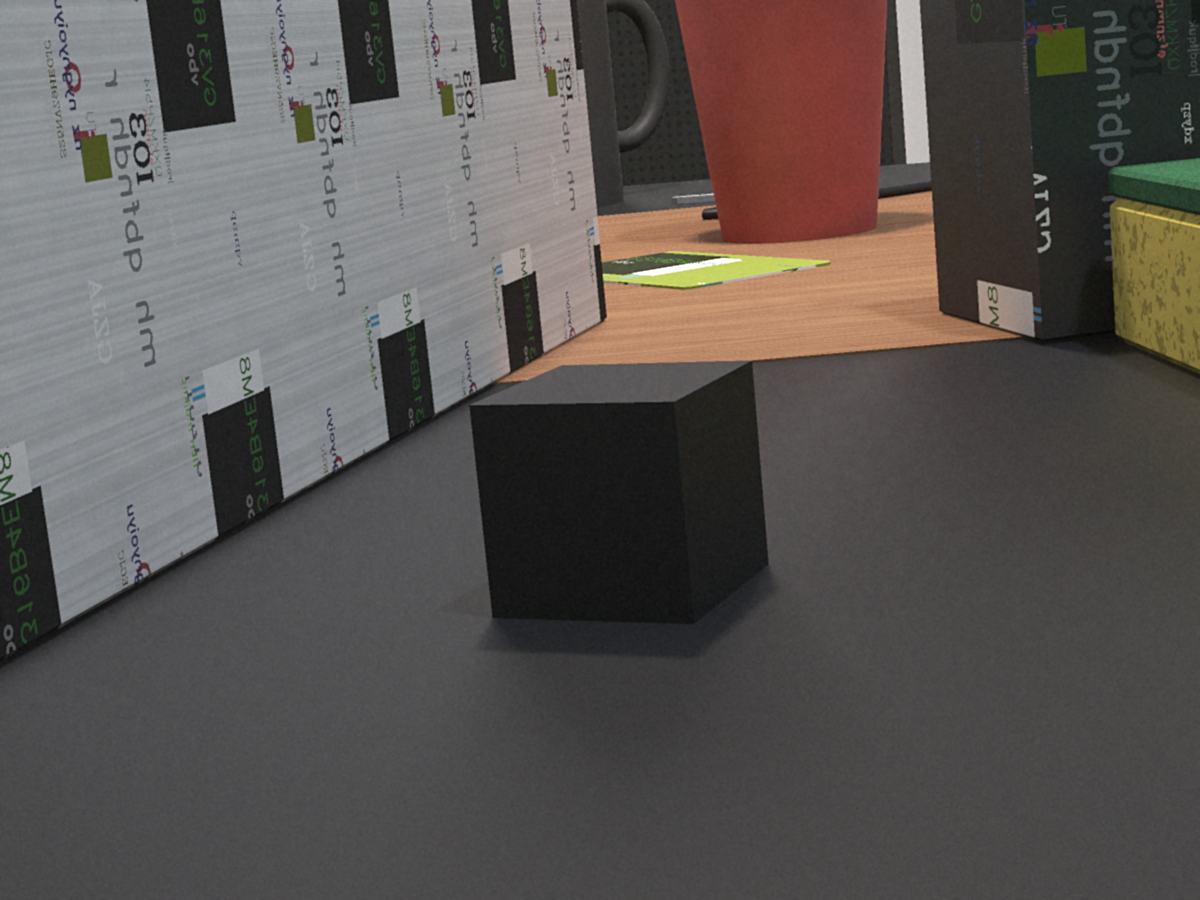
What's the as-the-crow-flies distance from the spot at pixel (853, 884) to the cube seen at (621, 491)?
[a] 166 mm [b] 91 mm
[b] 91 mm
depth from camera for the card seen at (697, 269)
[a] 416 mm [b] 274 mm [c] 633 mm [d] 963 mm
[c] 633 mm
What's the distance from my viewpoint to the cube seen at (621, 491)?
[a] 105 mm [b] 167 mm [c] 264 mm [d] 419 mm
[c] 264 mm
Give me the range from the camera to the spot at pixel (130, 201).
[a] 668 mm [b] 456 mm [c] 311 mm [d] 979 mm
[c] 311 mm
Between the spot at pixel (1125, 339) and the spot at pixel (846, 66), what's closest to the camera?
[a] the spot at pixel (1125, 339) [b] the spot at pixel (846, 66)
[a] the spot at pixel (1125, 339)
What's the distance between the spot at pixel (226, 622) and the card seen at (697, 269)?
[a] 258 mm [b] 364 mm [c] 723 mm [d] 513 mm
[b] 364 mm
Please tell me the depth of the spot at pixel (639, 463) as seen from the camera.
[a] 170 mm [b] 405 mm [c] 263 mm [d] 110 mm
[c] 263 mm
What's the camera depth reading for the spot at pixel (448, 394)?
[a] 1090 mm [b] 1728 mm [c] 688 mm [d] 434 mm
[d] 434 mm
